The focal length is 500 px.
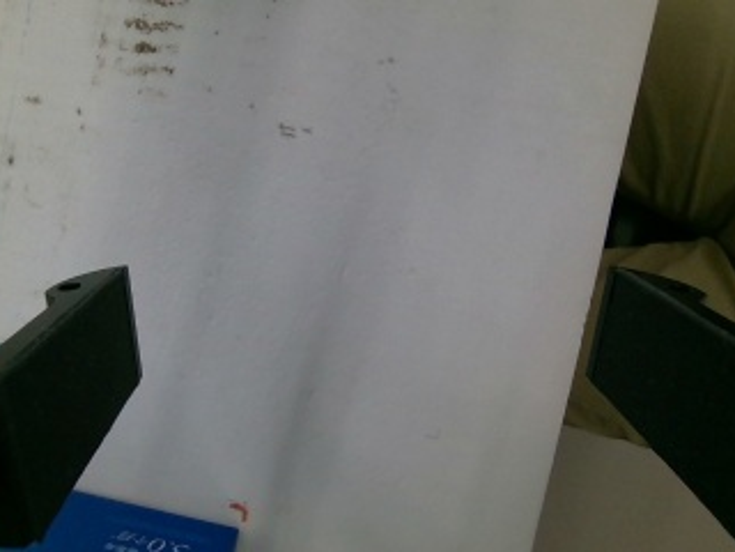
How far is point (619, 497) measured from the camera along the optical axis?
2.939 ft

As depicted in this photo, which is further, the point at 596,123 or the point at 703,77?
the point at 703,77

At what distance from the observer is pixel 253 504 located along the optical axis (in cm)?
24.2

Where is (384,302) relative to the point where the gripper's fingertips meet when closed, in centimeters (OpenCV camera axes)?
(0.9, 0.5, 13.2)

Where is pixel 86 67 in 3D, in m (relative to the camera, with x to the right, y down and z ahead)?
(-0.138, -0.102, 0.231)

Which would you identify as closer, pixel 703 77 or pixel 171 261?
pixel 171 261

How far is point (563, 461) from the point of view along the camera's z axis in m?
0.884

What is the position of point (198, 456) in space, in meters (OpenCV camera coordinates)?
(-0.084, 0.089, 0.239)

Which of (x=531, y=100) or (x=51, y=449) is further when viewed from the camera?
(x=531, y=100)

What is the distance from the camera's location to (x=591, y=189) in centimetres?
25.3

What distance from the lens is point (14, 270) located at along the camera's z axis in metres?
0.230

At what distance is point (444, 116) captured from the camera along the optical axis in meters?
0.246

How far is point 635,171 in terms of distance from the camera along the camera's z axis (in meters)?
0.439

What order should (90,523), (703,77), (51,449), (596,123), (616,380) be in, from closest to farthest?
(51,449)
(616,380)
(90,523)
(596,123)
(703,77)

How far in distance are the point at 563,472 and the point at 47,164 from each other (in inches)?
35.76

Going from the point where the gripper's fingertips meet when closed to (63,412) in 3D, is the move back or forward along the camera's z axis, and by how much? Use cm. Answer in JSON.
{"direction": "back", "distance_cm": 4.3}

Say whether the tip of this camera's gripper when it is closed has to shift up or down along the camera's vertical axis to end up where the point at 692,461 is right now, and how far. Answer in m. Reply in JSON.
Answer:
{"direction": "down", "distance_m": 0.021}

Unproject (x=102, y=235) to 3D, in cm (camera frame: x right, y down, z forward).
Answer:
(-13.1, -2.0, 23.3)

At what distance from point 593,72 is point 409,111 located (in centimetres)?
9.1

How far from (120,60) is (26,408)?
22.3 centimetres

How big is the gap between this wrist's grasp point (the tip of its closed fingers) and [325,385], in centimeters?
13.9

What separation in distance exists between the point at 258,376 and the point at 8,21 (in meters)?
0.214

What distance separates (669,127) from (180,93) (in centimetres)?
36.7

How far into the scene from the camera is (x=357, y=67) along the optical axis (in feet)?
0.795

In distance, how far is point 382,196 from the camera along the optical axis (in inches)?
9.63

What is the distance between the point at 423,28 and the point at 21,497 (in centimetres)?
24.7

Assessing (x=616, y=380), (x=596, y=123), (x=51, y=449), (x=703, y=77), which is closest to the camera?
(x=51, y=449)
